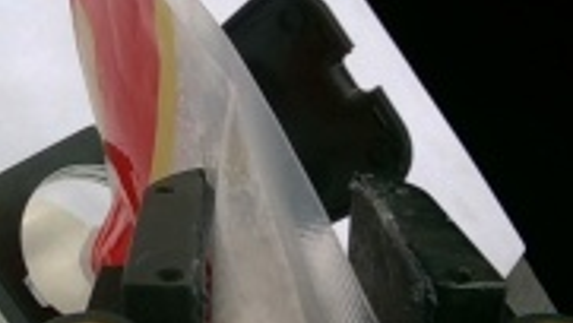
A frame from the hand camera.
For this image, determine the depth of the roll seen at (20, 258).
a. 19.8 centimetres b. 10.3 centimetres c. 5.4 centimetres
a. 19.8 centimetres
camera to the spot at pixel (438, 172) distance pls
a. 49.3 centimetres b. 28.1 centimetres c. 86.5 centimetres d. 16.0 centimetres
a. 49.3 centimetres
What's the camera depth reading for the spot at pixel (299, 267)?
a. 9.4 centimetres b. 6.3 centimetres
a. 9.4 centimetres
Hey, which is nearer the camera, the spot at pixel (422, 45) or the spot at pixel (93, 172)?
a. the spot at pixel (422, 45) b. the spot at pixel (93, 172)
b. the spot at pixel (93, 172)
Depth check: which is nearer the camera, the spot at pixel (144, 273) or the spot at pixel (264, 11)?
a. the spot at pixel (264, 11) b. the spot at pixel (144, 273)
b. the spot at pixel (144, 273)
